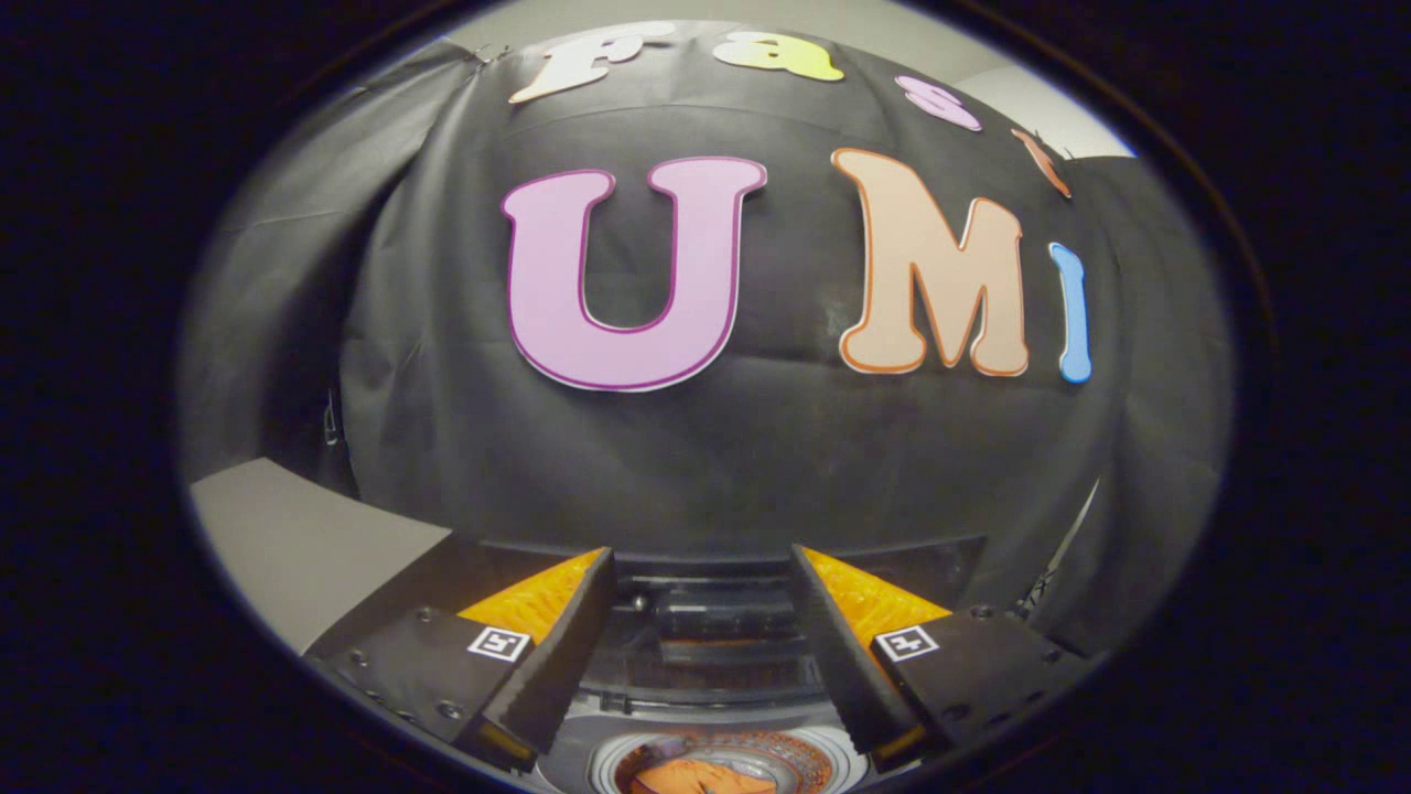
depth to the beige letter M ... 12.0 inches.
